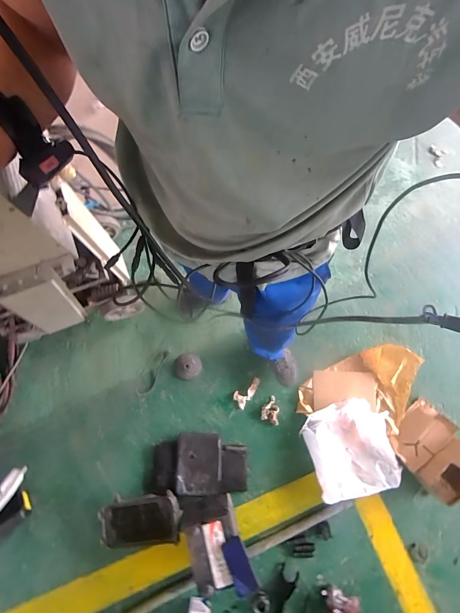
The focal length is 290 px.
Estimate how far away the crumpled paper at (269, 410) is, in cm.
124.8
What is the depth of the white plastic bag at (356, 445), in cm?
118.2
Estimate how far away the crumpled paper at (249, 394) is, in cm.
124.4
